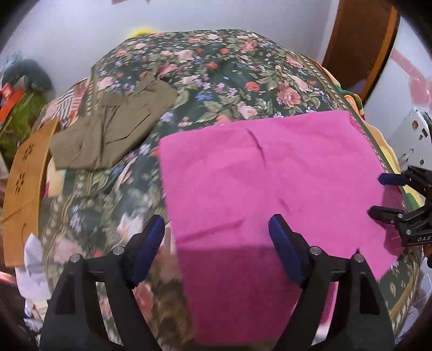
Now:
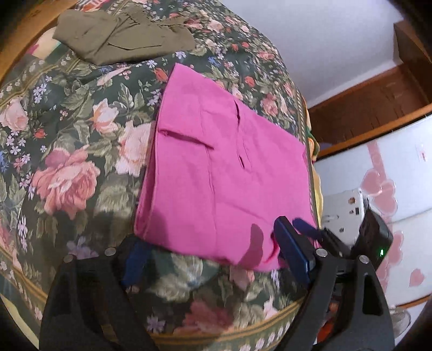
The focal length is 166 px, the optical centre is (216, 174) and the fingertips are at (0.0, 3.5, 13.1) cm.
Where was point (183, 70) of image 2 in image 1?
[172, 143]
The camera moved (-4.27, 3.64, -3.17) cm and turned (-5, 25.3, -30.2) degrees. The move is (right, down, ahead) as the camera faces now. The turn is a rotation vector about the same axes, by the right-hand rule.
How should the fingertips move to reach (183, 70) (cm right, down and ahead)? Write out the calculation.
Match in image 1: (172, 143)
Lens distortion: large, but it mostly cancels out here
With the camera's turn undone = (172, 143) rotated by (5, -25.3, 30.2) degrees = (112, 74)
Parallax in x = 112 - 183 = -71 px
Pixels from centre = 112 - 216 = -104 px
Depth = (focal length · move right - pixels from centre · move ahead) / parallax = (166 · (-4.27) - (-104) · (-3.17)) / (-71) = (-708.82 - 329.68) / (-71) = -1038.5 / (-71) = 14.6 cm
Right of the camera ≈ -3.4 cm
Down from the camera ≈ -10.7 cm
From the fingertips = (right, down, depth) - fingertips = (-3.4, -10.7, 14.6) - (0.0, 3.5, 13.1) = (-3.4, -14.2, 1.5) cm
Is that point where the fingertips would close? no
